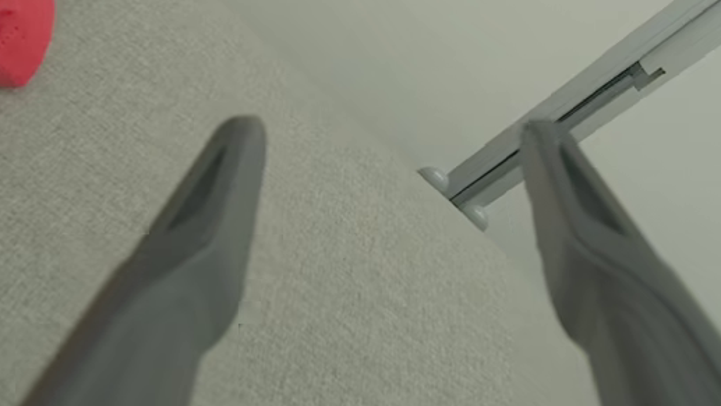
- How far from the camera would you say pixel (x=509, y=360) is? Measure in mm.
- Looks like 401 mm.
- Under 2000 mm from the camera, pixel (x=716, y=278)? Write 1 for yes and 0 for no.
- 1
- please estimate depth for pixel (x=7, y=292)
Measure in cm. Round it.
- Somewhere near 22 cm.
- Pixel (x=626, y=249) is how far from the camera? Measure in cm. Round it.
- Close to 8 cm.
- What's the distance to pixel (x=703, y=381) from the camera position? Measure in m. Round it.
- It's roughly 0.07 m from the lens.
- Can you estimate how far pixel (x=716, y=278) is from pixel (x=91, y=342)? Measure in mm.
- Around 869 mm.
